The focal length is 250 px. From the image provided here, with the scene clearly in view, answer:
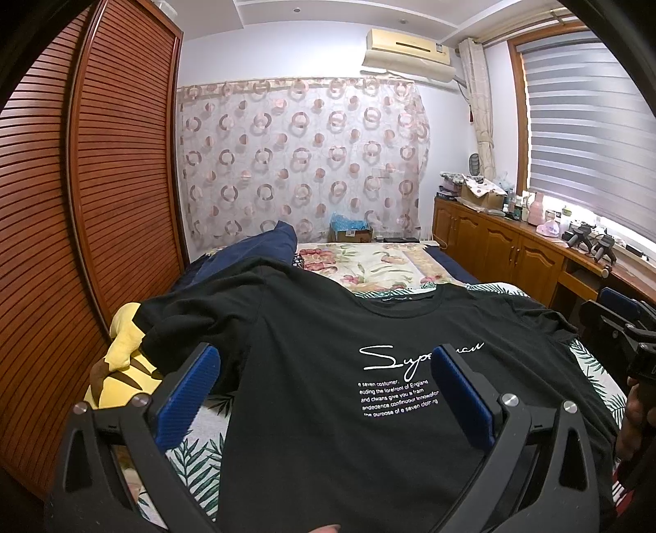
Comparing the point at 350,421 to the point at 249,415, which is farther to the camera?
the point at 350,421

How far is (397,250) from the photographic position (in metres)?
1.532

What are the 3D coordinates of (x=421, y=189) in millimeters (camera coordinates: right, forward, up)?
(918, 2206, 797)

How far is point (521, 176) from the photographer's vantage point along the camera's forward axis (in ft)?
4.886

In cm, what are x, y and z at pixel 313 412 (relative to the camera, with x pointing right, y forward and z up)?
(-1.3, 22.4, -13.9)

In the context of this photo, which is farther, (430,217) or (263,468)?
(430,217)

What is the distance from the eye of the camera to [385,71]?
1.700 metres

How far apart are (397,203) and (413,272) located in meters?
1.183

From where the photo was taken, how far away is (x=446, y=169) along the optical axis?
2.144m

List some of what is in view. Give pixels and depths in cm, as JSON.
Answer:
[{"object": "black tee", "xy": [328, 394], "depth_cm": 25.1}, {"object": "yellow toy", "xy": [123, 353], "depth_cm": 37.4}, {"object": "leaf-print sheet", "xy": [193, 451], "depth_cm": 18.8}, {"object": "bed", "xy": [369, 267], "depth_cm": 130.1}]

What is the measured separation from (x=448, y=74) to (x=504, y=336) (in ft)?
8.236

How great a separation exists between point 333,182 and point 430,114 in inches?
46.89

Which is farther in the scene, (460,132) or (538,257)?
(460,132)

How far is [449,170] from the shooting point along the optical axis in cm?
214.8

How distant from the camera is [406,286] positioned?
1089mm

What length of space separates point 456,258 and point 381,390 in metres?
2.083

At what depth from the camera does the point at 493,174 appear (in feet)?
5.824

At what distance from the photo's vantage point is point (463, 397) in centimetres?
7.6
